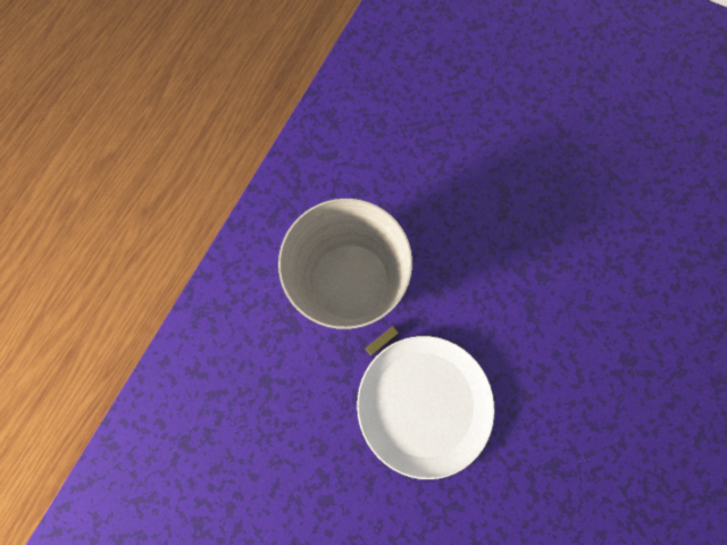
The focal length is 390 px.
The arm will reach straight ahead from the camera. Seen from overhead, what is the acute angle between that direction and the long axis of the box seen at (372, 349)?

56°.

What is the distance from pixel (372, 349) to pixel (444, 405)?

5.0 inches.

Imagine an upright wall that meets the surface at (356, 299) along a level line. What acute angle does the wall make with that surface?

90°.

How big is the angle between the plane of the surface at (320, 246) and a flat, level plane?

79°.

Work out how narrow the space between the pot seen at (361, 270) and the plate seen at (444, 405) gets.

1.9 inches.

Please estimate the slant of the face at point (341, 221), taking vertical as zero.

9°.

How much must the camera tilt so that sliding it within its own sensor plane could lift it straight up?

79°.

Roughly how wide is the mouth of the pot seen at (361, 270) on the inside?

5.9 inches.

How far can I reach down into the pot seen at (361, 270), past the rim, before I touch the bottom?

5.1 inches.

